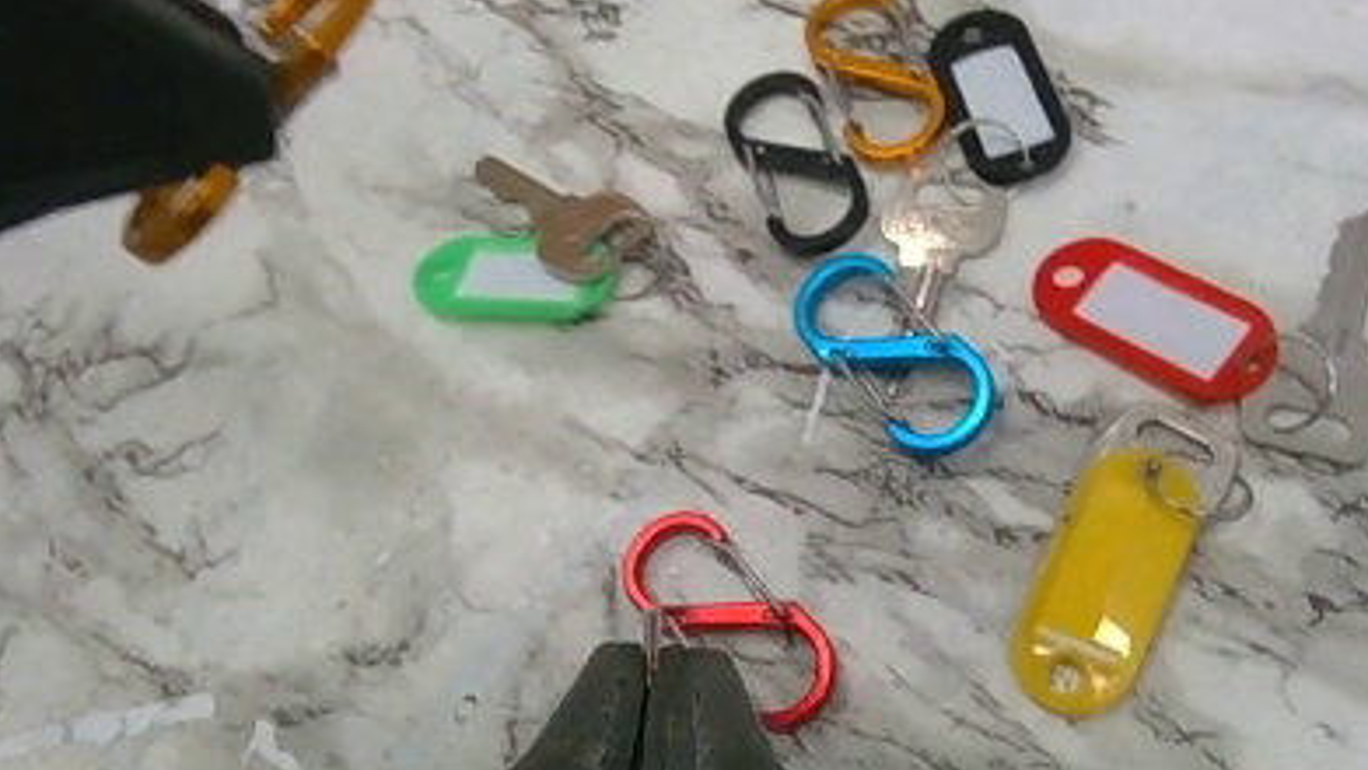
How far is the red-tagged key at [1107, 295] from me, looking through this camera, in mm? About 263 mm
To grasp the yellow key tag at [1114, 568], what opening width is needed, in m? About 0.022 m
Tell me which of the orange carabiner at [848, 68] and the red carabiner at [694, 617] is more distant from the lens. The orange carabiner
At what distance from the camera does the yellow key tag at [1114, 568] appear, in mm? About 237 mm
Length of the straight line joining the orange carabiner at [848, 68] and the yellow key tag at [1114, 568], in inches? About 5.1 in
